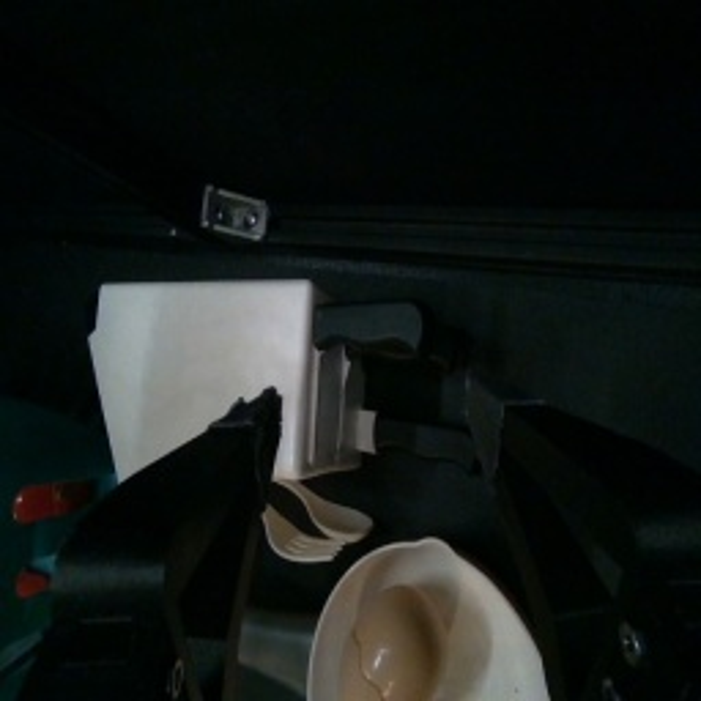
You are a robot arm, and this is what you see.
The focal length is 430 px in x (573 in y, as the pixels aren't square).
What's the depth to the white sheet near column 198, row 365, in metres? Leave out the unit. 0.212
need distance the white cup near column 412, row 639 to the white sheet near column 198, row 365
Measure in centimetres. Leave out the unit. 13.9
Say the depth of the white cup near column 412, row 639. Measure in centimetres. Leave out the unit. 19.1
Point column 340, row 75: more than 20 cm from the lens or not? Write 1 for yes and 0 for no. 0
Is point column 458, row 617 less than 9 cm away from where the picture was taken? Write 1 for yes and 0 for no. 0
